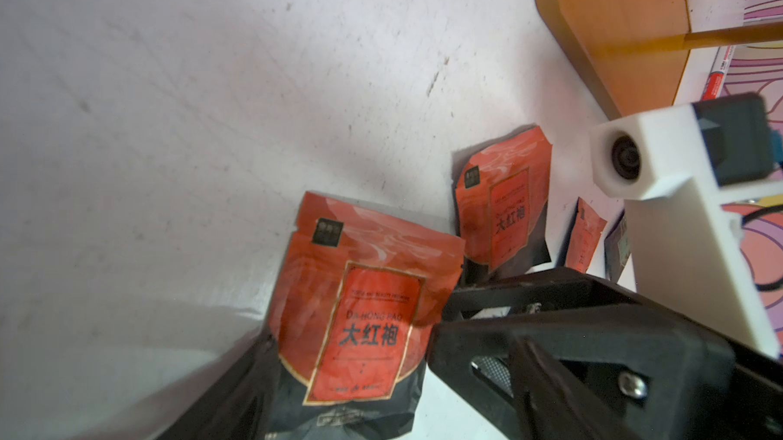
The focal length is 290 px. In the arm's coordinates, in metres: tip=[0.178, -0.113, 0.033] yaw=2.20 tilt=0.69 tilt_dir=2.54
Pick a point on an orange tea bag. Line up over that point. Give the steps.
Orange tea bag: pixel (363, 315)
Going straight down, the gripper lands at: (363, 320)
Offset right in the picture ≈ 0.000 m
Offset up in the picture ≈ 0.002 m
Picture right, in the arm's axes = (cos(yaw), sin(yaw)) = (cos(2.20), sin(2.20)) = (-0.589, 0.808)
Picture up, in the arm's axes = (-sin(yaw), cos(yaw)) = (-0.808, -0.589)
Move = offset right × picture right + offset up × picture up = 0.000 × (-0.589, 0.808) + 0.002 × (-0.808, -0.589) = (-0.002, -0.001) m
New position = tip + move = (0.178, -0.113) + (-0.002, -0.001) = (0.176, -0.114) m
Length of the move = √((-0.002)² + (-0.001)²) = 0.002 m
Lined up to begin with (within 0.02 m)? 0.002 < 0.02, so yes
